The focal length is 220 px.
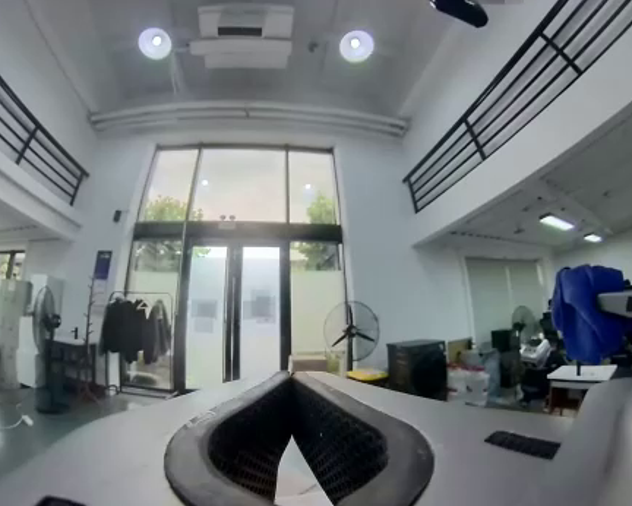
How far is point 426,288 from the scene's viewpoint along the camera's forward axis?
11.785 feet

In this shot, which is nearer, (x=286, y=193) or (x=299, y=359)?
(x=299, y=359)

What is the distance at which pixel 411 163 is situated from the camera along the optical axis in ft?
13.279

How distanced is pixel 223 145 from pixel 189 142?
681mm

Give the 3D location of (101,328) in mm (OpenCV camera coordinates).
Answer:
(-2775, 973, 2023)

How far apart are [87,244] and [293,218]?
349.2cm

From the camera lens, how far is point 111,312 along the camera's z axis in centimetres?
212.3

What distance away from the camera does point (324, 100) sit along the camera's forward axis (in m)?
4.150

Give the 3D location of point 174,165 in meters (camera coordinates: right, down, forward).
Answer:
(-2.613, -1.693, 3.553)

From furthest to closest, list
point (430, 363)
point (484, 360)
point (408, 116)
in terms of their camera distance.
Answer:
point (408, 116), point (484, 360), point (430, 363)

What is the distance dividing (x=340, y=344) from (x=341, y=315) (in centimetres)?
41.5

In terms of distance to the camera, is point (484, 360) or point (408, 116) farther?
point (408, 116)

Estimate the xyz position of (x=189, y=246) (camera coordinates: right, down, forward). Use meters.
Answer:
(-2.001, -0.122, 3.181)

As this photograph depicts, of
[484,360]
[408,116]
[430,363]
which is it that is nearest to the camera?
[430,363]

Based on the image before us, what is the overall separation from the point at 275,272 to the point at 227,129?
9.271ft

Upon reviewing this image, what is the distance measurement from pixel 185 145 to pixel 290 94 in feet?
7.767

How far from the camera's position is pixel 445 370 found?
242.7 cm

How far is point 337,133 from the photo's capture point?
164.92 inches

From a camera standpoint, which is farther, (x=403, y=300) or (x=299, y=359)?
(x=403, y=300)

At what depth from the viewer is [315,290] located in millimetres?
3430

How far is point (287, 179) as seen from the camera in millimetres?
3936

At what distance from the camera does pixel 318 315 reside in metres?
3.310

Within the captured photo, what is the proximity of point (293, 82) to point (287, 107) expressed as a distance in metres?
0.968
